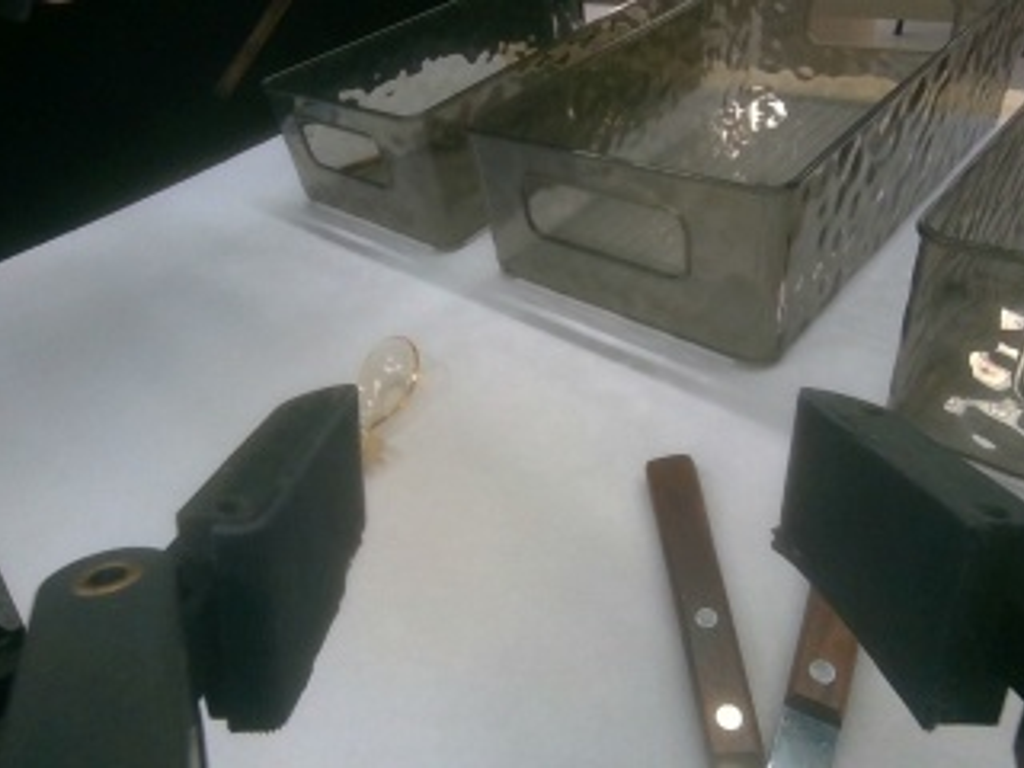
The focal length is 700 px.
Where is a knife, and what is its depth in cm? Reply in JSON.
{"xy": [721, 689], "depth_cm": 17.3}
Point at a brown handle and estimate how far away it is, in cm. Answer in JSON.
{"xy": [824, 654], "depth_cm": 17.4}
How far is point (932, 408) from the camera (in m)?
0.216
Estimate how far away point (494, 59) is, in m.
0.540
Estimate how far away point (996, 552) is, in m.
0.067
